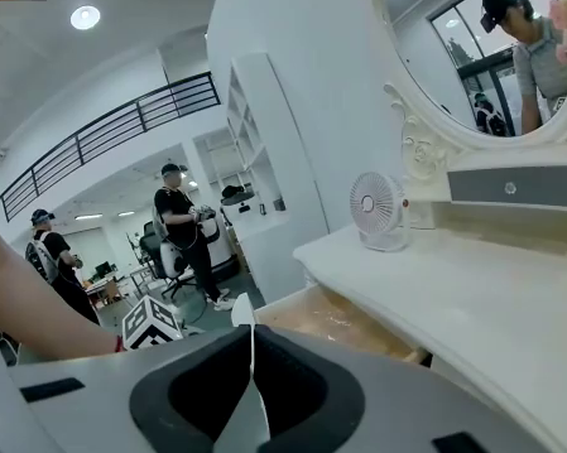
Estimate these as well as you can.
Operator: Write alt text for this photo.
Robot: A gripper's wide-angle view of a white vanity table with an open drawer, with people standing in a bright room behind.
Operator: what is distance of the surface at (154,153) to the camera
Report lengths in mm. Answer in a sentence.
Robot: The camera is 2784 millimeters from the surface at (154,153).
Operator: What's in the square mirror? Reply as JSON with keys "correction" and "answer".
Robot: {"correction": "The mirror is rounded, not square.", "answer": "A person in a dark cap, with glass doors behind"}
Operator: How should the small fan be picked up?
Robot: By its base or body, avoiding the grille.
